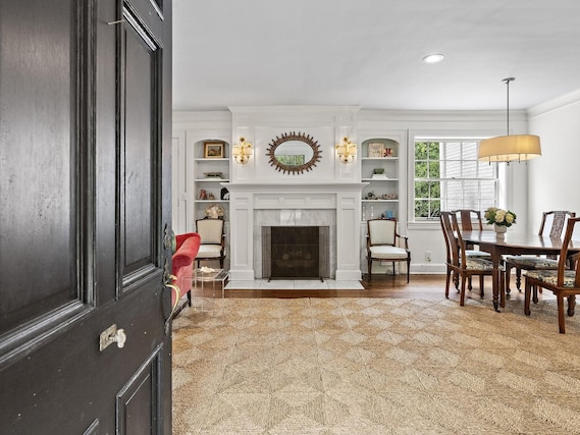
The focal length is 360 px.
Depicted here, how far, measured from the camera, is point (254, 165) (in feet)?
17.8

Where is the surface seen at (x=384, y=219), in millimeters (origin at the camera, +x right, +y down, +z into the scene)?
(1482, 33, 5598)

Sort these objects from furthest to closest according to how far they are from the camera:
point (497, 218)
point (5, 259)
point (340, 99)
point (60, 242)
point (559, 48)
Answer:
1. point (340, 99)
2. point (497, 218)
3. point (559, 48)
4. point (60, 242)
5. point (5, 259)

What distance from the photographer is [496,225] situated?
4152 mm

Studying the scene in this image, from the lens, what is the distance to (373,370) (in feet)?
7.70

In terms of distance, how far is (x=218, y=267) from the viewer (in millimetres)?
5746

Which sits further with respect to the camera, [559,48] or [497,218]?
[497,218]

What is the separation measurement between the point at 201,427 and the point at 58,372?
1.41 meters

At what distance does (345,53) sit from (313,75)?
65 cm

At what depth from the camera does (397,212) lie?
5.79 metres

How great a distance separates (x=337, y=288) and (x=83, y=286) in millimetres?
4266

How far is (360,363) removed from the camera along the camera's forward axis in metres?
2.45

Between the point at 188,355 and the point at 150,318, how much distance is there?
5.85 feet

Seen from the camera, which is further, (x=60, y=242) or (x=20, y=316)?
(x=60, y=242)

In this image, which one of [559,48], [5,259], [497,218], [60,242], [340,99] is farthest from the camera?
[340,99]

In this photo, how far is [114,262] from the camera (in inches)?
30.2

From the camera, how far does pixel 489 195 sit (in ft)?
19.1

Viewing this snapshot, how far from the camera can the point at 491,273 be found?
146 inches

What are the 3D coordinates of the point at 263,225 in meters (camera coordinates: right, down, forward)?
(-0.40, 0.12, 5.44)

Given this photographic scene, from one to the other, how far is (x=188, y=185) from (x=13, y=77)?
537 centimetres

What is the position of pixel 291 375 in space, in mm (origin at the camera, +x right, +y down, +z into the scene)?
(8, 1004, 2287)

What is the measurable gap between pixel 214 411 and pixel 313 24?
2.87 m
